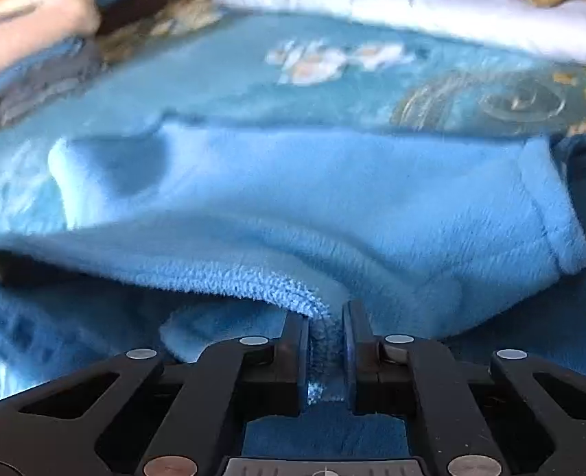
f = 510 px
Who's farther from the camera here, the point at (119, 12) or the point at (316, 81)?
point at (119, 12)
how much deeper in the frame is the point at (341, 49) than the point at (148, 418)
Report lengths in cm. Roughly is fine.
57
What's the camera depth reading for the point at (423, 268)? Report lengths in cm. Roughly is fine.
20
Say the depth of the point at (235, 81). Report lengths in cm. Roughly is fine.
64
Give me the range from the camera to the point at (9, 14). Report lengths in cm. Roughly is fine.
84
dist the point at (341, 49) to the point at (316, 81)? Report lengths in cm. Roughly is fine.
10
